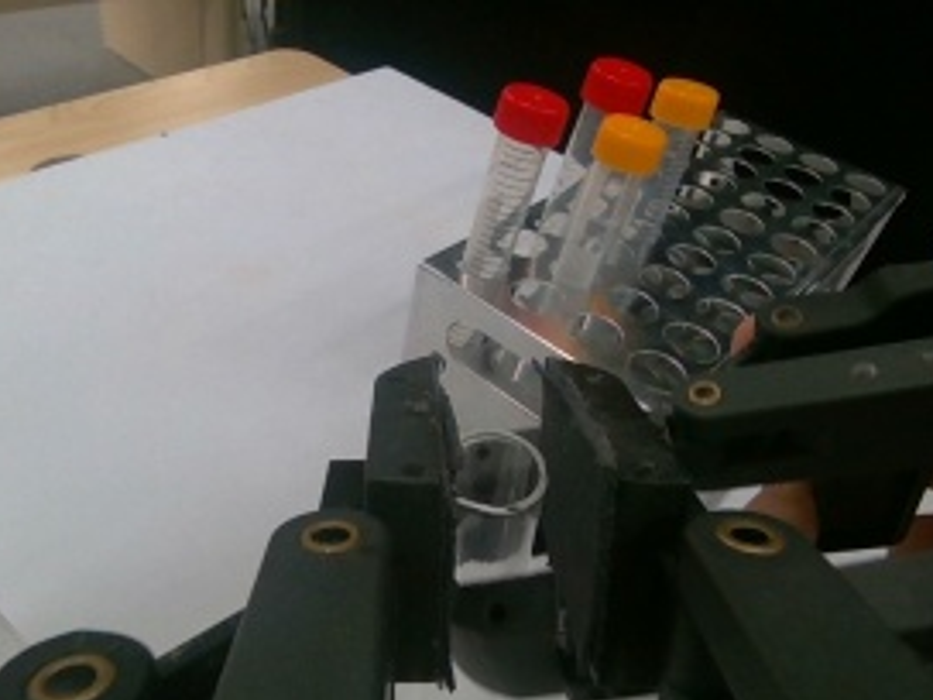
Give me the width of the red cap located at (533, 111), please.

roughly 2.0cm

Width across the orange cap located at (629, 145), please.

It measures about 2.0cm.

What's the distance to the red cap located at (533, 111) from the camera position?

The depth is 21.8cm.

